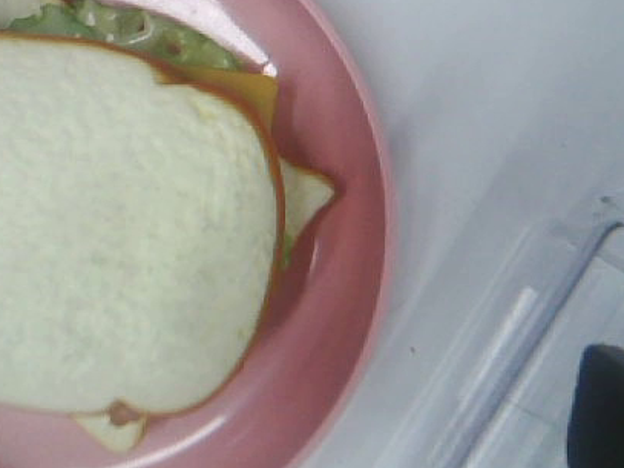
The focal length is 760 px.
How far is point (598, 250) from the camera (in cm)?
25.8
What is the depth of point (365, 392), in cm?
25.9
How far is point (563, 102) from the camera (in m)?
0.253
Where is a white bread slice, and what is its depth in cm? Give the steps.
Location: (60, 217)
Endpoints: (6, 401), (62, 40)
Size in pixels = √((62 − 6)² + (401 − 40)²) = 365 px
Physical size ≈ 10.0 cm
Distance from the camera = focal length × physical size ÷ size in pixels = 760 × 10.0 ÷ 365 = 20.8 cm
